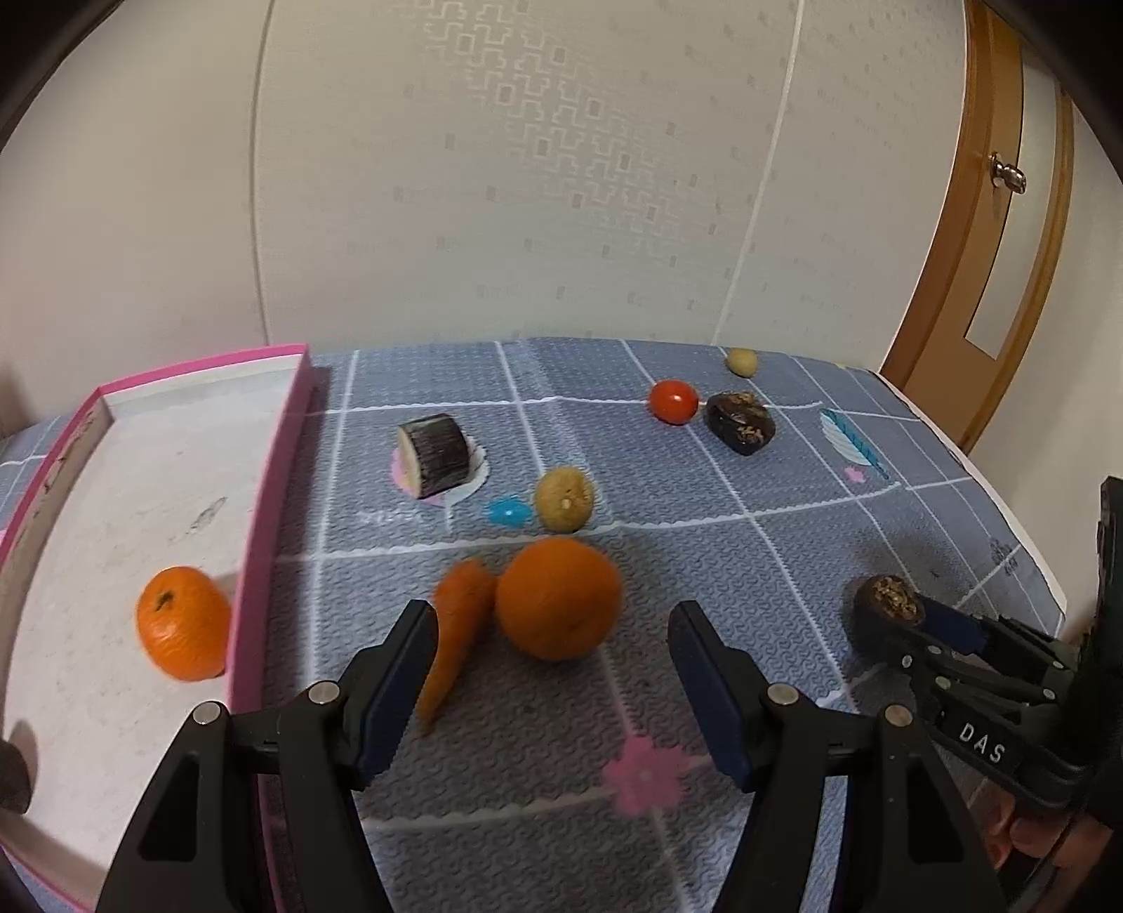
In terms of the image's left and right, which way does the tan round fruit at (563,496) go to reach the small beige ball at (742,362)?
Right.
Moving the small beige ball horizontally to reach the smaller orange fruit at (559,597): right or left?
Left.
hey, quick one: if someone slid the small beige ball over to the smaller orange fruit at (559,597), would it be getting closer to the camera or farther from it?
Closer.
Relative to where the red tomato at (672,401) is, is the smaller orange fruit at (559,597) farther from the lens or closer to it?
Closer.
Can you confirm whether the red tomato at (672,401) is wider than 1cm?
Yep.
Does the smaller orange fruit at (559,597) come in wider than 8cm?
Nope.
